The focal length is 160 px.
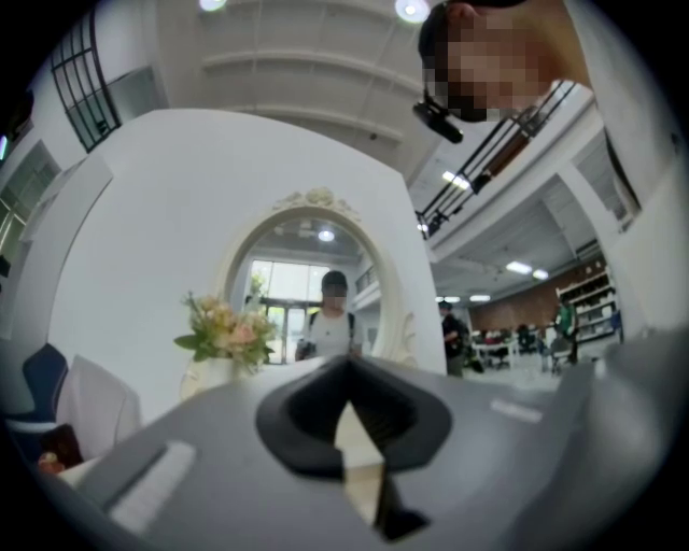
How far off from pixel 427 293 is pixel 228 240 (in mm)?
692

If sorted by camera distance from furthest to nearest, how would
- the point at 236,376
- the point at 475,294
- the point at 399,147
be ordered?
the point at 475,294, the point at 399,147, the point at 236,376

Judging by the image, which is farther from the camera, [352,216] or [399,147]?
[399,147]

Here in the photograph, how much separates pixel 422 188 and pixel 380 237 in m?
5.306

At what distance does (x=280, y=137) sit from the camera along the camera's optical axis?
0.701 m

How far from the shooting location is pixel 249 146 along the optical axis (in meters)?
0.607

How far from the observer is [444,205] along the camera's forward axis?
3117 millimetres

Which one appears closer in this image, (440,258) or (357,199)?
(357,199)

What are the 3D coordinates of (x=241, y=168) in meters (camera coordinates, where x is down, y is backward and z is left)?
(-0.449, -0.536, 0.434)

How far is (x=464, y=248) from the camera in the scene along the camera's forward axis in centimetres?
237.6

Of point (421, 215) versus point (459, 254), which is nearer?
point (459, 254)

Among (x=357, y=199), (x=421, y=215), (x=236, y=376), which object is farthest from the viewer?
(x=421, y=215)

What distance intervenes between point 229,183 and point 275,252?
1.159 ft

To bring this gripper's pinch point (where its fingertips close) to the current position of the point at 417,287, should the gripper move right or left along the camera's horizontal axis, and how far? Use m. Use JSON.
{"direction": "right", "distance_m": 0.252}

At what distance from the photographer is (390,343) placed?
1.345ft

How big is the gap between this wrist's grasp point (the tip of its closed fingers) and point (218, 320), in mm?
258

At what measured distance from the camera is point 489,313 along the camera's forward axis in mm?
4686

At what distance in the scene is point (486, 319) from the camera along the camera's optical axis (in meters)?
4.768

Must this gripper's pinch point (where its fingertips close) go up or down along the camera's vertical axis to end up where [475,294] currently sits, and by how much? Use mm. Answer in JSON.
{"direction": "down", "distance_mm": 625}

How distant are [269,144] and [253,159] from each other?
0.170 meters

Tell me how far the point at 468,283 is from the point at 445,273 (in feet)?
5.340

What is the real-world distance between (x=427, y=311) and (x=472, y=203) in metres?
2.562

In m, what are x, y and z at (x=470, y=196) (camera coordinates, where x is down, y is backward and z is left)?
(-1.324, -2.149, -2.098)

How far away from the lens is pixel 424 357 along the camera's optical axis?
46.8 cm

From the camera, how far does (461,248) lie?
2369 mm

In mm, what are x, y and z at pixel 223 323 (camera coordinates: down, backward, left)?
(83, -234, 210)

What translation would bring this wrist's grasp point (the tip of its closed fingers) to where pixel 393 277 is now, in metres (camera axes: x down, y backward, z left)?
(-0.048, -0.393, -0.145)
